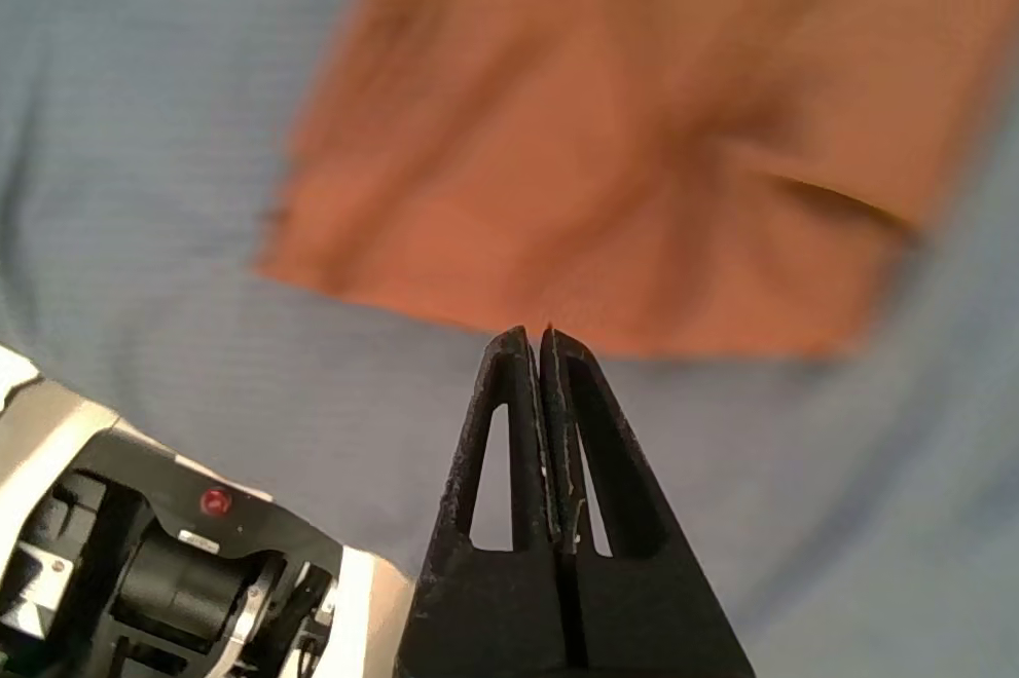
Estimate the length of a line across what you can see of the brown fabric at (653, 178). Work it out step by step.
Real size ≈ 23.0 cm
Edges: (290, 178), (949, 178)
Size in pixels = 949 − 290 = 659 px
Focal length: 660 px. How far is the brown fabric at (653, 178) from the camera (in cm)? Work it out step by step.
Distance = focal length × real size ÷ size in pixels = 660 × 23.0 ÷ 659 = 23.0 cm
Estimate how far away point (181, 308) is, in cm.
28.9
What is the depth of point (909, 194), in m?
0.23
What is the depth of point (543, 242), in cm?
24.2
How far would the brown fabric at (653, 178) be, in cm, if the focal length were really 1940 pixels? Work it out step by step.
Distance = focal length × real size ÷ size in pixels = 1940 × 23.0 ÷ 659 = 67.7 cm
